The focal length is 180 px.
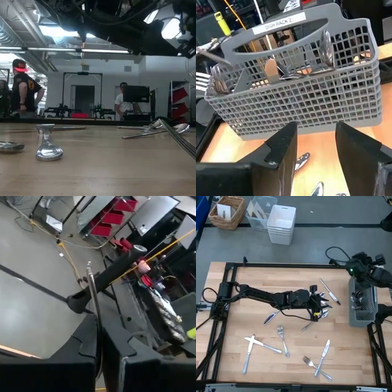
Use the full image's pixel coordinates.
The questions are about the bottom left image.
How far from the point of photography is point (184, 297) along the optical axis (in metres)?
2.656

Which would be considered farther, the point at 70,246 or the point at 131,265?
the point at 70,246

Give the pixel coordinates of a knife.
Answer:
(94, 298)

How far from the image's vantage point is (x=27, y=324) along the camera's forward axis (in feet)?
4.772

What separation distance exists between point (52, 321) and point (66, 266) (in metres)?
1.097

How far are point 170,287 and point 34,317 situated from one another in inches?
103.75

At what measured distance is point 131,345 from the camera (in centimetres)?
6.8

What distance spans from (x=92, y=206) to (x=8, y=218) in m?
2.019

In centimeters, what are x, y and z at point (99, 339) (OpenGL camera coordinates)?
(0.1, -2.2, -8.7)

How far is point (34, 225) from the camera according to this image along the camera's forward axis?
2.562 meters

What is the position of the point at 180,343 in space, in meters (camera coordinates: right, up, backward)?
(0.623, -0.378, -1.423)

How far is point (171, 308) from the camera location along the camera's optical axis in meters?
1.903

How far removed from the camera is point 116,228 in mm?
3846

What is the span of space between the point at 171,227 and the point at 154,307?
2.650 meters

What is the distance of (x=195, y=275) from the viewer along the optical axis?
328.7 cm

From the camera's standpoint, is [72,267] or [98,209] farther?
[98,209]

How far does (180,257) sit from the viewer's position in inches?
140.97

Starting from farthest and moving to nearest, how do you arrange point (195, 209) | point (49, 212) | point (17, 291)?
point (195, 209) > point (49, 212) > point (17, 291)
